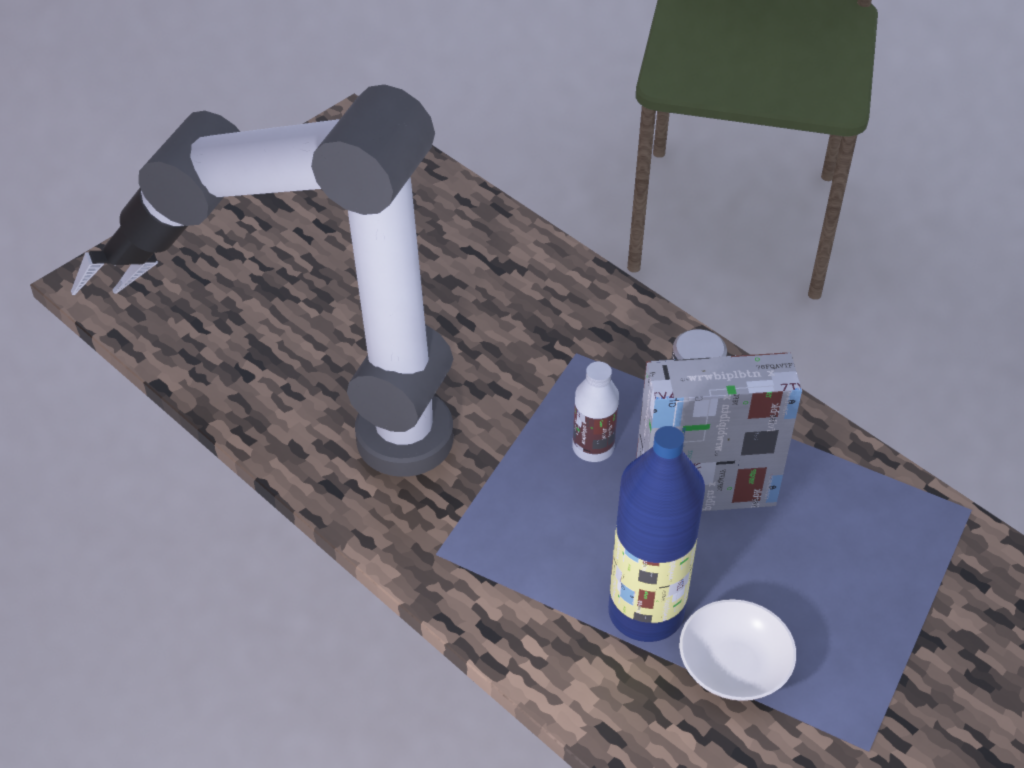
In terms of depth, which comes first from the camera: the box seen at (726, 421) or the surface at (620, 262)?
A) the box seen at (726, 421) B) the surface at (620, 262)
A
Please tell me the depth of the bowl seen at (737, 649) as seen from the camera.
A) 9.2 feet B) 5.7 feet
B
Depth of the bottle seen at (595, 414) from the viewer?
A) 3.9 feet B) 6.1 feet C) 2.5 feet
B
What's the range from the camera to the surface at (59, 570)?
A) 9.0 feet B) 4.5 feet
A
